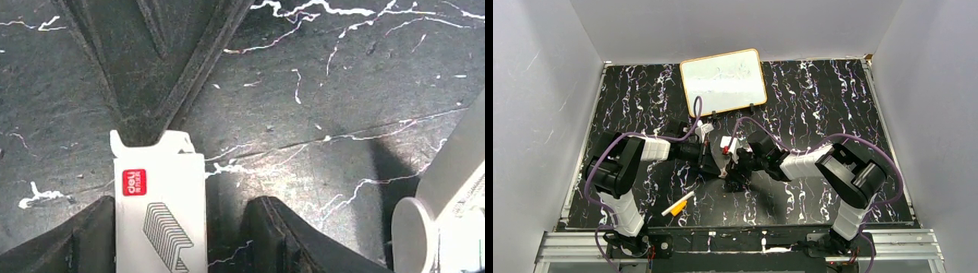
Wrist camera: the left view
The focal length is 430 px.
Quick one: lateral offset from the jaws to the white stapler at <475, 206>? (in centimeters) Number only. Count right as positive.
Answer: 9.1
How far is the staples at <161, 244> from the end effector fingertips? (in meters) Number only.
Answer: 0.020
